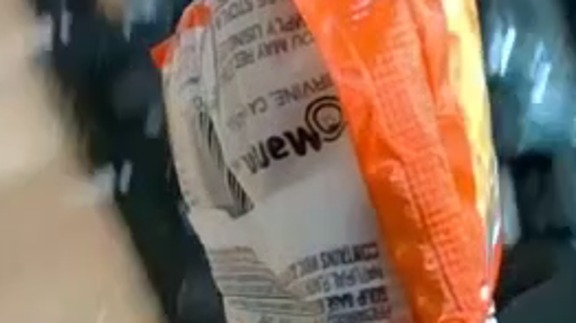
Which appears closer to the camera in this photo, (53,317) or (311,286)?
(311,286)

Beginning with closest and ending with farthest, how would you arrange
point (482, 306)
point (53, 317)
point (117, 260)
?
point (482, 306), point (53, 317), point (117, 260)

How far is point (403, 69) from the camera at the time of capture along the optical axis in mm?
80

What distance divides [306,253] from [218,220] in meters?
0.021

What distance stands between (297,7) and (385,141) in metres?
0.019

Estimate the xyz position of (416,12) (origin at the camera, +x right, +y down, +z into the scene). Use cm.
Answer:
(1.5, -1.7, 8.3)

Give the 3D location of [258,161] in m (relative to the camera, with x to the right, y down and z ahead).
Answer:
(-0.003, 0.000, 0.086)

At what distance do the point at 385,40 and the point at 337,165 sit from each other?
0.015 meters

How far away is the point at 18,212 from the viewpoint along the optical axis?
1.396 ft

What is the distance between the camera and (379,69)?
0.263 feet

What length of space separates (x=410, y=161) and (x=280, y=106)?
1.7 centimetres

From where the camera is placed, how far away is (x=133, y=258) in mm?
544

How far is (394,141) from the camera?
0.078m

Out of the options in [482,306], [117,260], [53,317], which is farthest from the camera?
[117,260]

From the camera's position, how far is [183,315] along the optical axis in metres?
0.555

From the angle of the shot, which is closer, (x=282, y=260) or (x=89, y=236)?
(x=282, y=260)

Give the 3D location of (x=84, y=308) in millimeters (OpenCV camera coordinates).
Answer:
(-132, 96, 459)

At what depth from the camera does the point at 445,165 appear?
7.9cm

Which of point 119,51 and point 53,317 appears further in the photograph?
point 119,51

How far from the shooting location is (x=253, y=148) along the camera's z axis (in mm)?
86

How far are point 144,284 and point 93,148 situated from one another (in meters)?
0.110

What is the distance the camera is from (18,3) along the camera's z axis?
49.4 cm

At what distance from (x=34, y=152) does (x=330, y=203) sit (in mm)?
412
